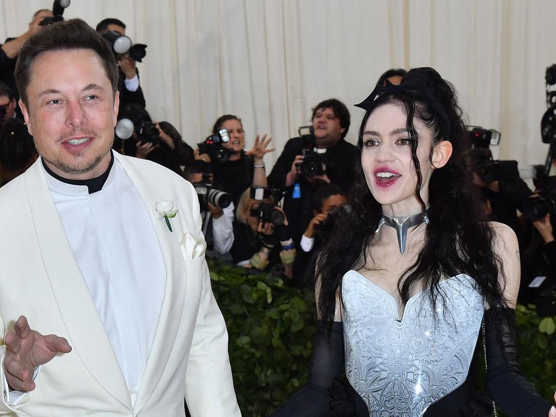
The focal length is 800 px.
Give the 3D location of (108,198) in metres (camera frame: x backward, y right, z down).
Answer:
(-2.14, -0.46, -0.03)

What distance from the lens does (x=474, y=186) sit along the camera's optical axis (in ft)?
8.27

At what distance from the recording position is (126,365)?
1.98m

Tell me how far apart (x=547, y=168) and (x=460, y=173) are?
140 inches

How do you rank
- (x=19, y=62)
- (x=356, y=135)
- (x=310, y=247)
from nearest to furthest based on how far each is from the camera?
(x=19, y=62), (x=310, y=247), (x=356, y=135)

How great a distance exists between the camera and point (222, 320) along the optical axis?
222cm

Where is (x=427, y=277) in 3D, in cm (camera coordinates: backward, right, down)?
(-234, 44, 20)

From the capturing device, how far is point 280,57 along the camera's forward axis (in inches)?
349

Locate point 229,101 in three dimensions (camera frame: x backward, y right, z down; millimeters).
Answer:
(-9039, -557, -1222)

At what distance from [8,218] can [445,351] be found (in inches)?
49.7

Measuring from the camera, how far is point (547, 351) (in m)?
3.80

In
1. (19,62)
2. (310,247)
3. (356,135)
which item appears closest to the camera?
(19,62)

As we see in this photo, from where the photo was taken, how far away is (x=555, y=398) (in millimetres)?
1853

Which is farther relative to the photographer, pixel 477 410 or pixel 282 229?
pixel 282 229

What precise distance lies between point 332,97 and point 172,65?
1867mm

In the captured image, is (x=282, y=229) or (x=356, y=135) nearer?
(x=282, y=229)

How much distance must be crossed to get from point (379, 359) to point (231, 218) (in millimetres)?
3009

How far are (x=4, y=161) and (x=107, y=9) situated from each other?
5.21 meters

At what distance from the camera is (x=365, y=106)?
247 cm

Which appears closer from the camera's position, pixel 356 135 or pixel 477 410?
pixel 477 410

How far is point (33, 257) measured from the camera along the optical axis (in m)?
1.94

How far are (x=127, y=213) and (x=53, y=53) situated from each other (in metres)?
0.46

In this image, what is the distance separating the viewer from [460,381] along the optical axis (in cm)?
231
